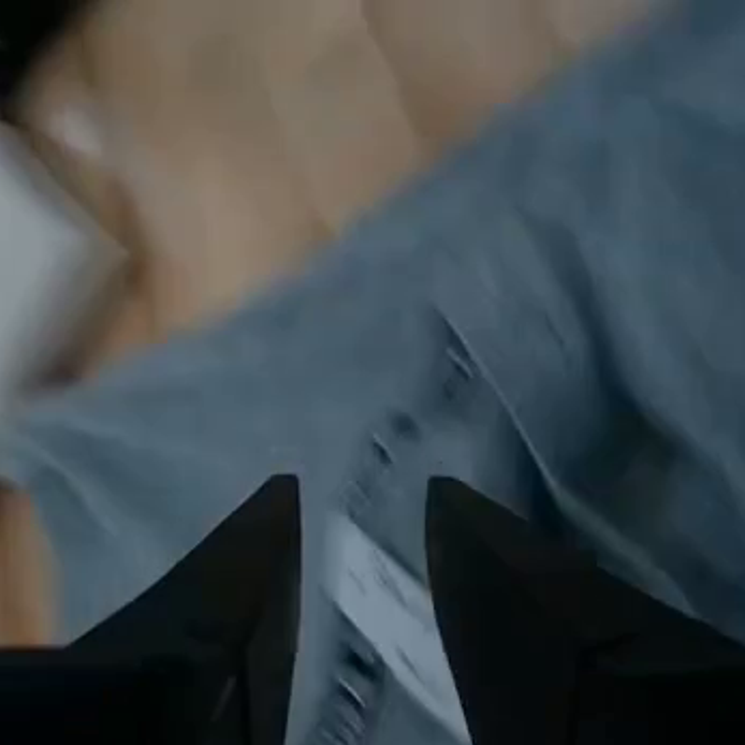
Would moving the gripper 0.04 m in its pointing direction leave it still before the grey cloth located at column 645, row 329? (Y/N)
Y

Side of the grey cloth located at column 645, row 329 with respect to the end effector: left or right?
Right

